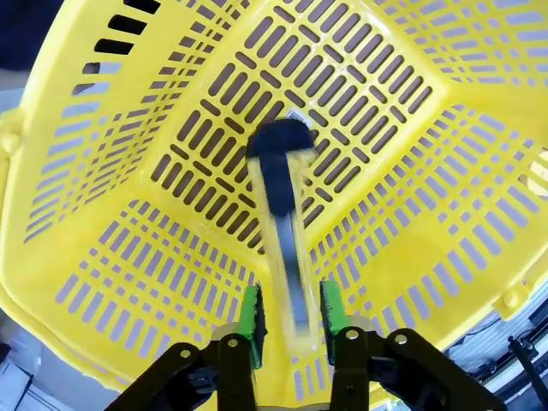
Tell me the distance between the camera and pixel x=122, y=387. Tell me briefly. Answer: Depth: 0.171 meters.
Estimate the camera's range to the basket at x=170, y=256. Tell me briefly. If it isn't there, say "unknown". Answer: Around 0.273 meters.
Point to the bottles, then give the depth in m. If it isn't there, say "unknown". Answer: unknown
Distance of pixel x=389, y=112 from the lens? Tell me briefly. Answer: Around 0.267 meters.
